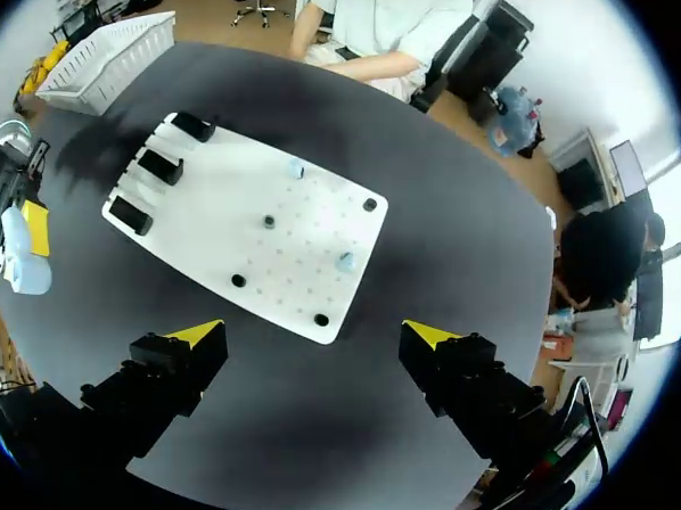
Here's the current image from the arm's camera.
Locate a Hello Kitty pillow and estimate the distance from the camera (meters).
I don't see any Hello Kitty pillow in this image.
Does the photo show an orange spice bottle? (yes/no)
no
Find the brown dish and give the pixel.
I'd need a view that shows the brown dish, and this one doesn't.
Can the camera see the board right now? (yes/no)
yes
